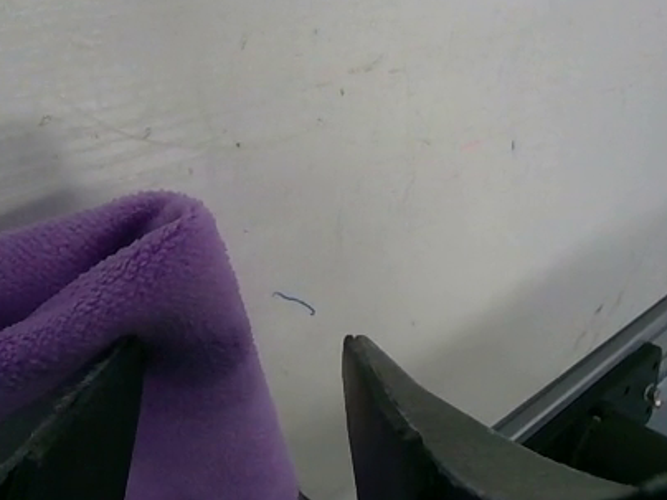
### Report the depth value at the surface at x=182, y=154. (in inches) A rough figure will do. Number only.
8

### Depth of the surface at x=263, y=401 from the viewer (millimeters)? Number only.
180

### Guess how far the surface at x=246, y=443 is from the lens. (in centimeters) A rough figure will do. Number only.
18

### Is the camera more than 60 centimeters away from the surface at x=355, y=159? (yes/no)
no

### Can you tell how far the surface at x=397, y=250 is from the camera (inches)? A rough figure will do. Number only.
11

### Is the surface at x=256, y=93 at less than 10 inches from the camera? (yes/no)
yes

